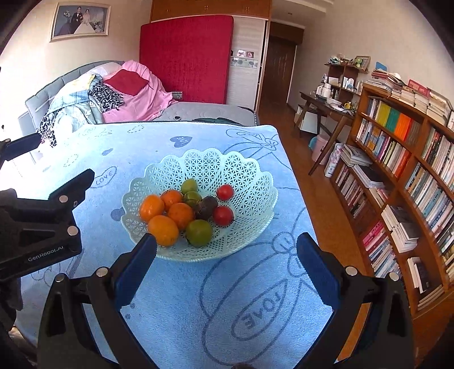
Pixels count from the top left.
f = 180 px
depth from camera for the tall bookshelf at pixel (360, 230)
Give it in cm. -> 110.5
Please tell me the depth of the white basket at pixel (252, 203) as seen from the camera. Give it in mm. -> 260
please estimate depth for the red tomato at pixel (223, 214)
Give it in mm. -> 236
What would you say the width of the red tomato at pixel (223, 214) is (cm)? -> 2.9
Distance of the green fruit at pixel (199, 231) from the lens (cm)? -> 20.9
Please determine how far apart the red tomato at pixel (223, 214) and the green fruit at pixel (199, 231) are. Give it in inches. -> 1.7
